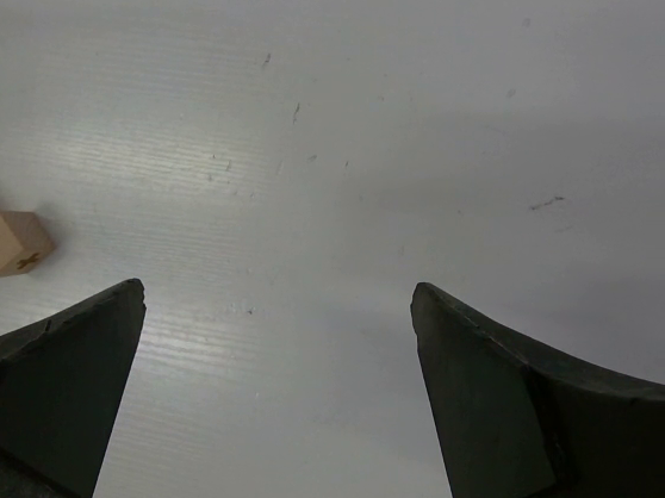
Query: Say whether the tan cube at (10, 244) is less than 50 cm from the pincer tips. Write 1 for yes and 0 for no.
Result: 1
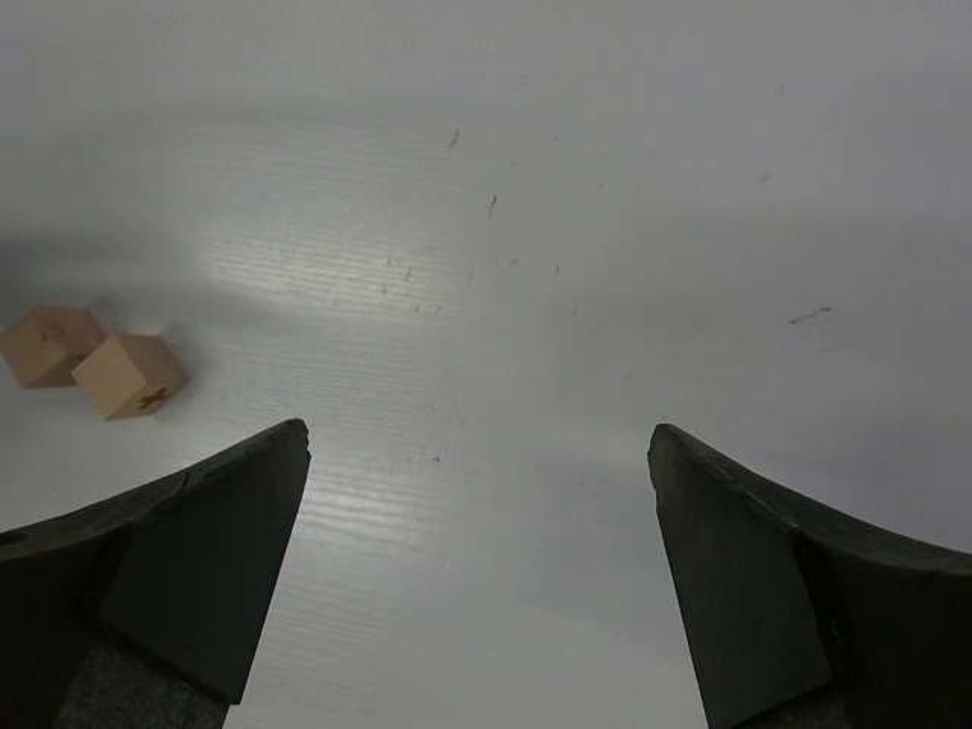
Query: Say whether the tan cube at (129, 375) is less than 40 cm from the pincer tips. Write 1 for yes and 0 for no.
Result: 1
